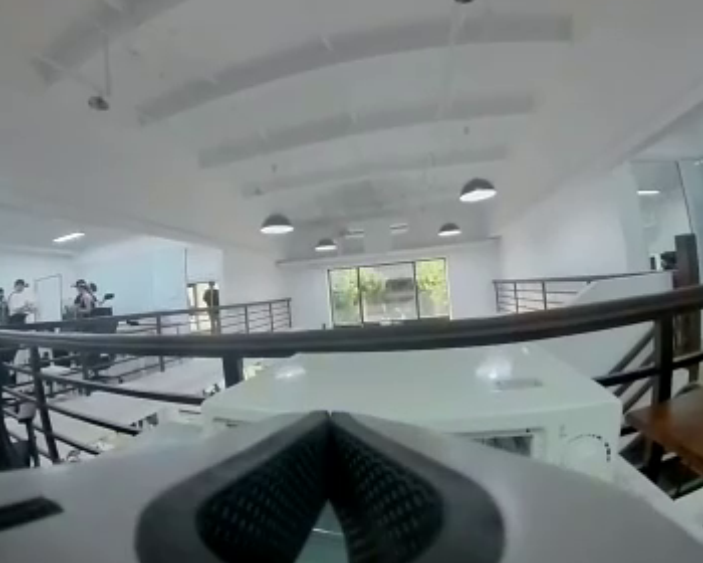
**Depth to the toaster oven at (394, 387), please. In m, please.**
~0.338m

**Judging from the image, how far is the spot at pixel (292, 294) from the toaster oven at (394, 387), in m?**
~6.958m

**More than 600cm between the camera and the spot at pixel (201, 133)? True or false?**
false

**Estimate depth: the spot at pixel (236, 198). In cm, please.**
~586.7cm

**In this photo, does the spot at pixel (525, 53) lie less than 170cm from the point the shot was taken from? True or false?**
false

